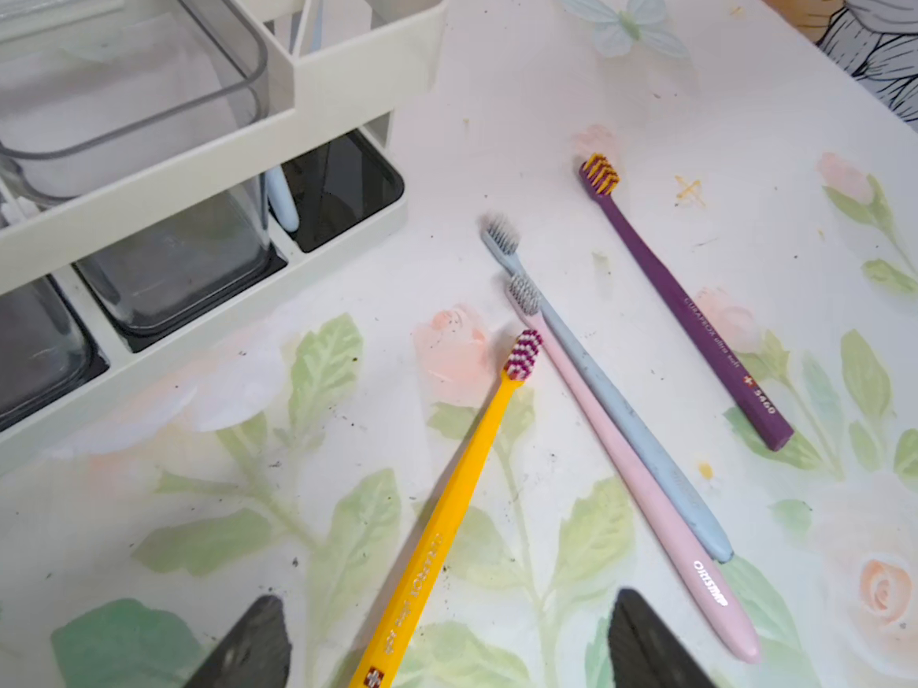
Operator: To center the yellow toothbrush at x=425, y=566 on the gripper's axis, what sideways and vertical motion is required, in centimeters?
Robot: To center the yellow toothbrush at x=425, y=566 on the tool axis, the gripper moves 1.0 cm to the left and 7.8 cm down.
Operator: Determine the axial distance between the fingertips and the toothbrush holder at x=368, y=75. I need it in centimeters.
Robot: Ignoring sideways offset, the toothbrush holder at x=368, y=75 is ahead of the fingertips along the gripper's pointing direction by 13.1 cm.
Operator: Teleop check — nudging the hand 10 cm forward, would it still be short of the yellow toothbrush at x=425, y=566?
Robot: nope
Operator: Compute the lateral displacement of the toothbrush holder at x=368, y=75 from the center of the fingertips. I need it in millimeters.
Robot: The left/right gap between the gripper fingers and the toothbrush holder at x=368, y=75 measures 28 mm to the left.
